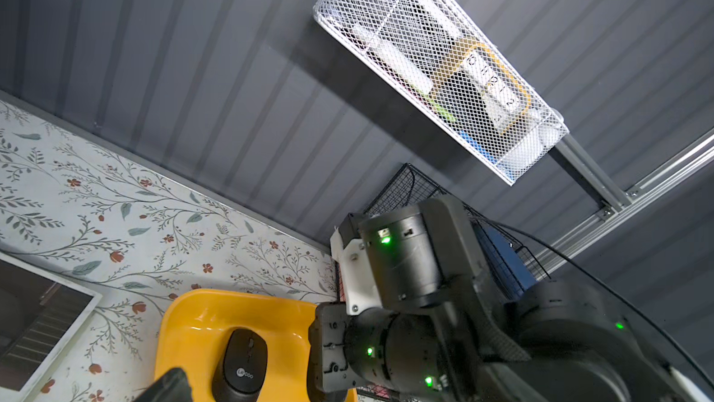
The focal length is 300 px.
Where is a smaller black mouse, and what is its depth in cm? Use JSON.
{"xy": [241, 370], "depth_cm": 36.0}
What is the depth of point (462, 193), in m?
0.661
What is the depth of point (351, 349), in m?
0.257
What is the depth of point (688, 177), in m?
0.620
